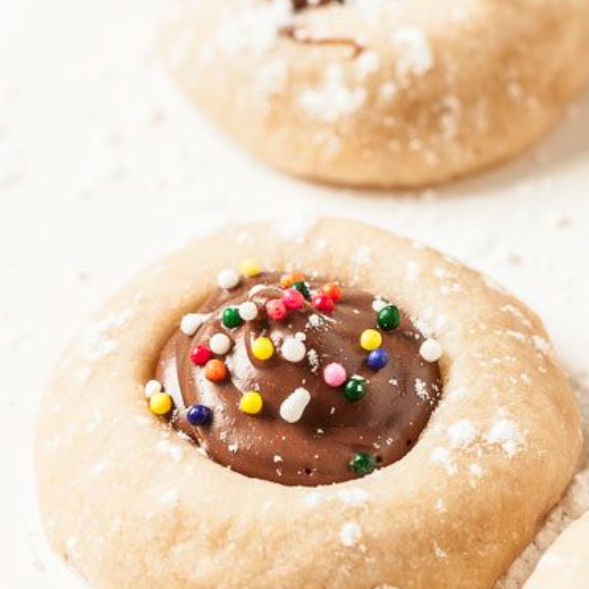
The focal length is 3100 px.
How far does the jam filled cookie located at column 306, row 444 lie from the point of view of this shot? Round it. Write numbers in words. Twenty-seven centimetres
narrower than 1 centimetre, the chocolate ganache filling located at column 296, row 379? Nope
